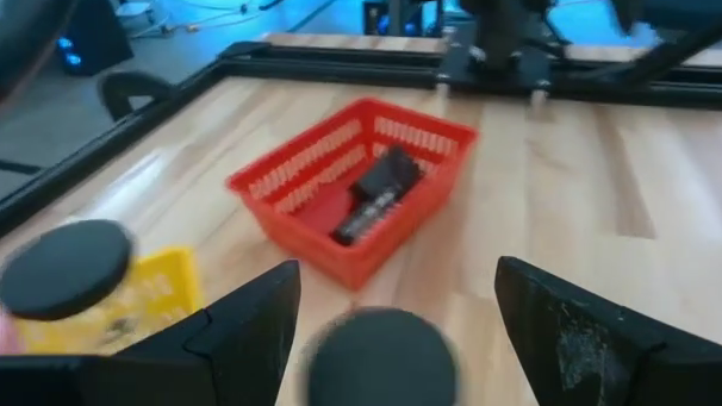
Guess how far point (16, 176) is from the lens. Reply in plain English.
Seen from the camera, point (16, 176) lies at a depth of 201.0 cm.

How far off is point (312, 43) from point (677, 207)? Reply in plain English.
As the crow flies, point (677, 207) to point (312, 43) is 53.5 cm.

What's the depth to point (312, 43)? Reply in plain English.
The camera is separated from point (312, 43) by 62.8 cm.

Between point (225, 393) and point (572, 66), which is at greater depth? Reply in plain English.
As for point (225, 393) and point (572, 66), the farther away is point (572, 66).

